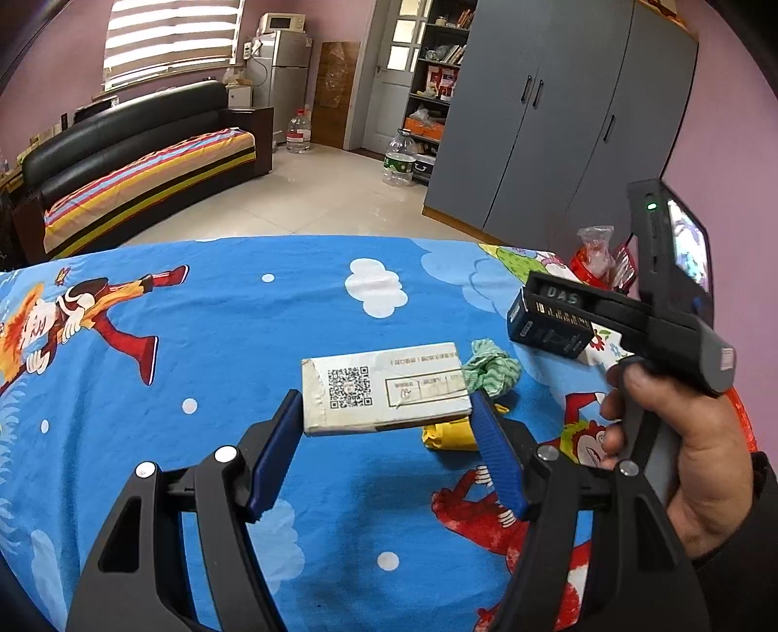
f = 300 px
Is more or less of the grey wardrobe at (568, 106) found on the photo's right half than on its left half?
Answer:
more
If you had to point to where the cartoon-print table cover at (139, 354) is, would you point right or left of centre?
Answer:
left
